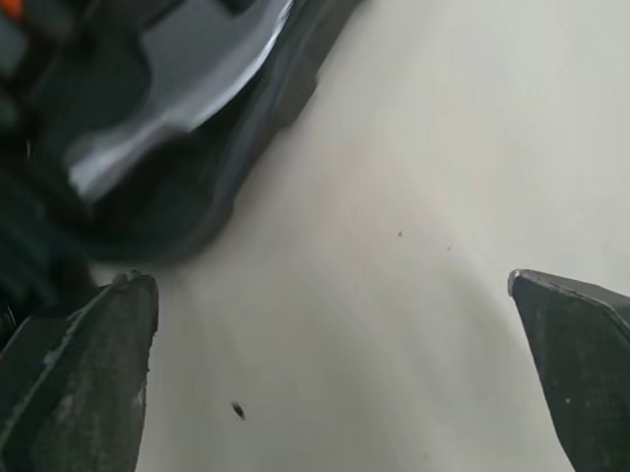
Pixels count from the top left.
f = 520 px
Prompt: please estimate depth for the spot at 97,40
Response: I'd say 16.0 cm.

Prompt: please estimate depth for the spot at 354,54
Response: I'd say 15.7 cm.

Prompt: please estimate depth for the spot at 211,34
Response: I'd say 14.5 cm.

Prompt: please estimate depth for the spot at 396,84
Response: I'd say 15.2 cm.

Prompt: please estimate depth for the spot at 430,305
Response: I'd say 13.9 cm.

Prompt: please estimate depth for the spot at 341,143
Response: I'd say 15.3 cm.

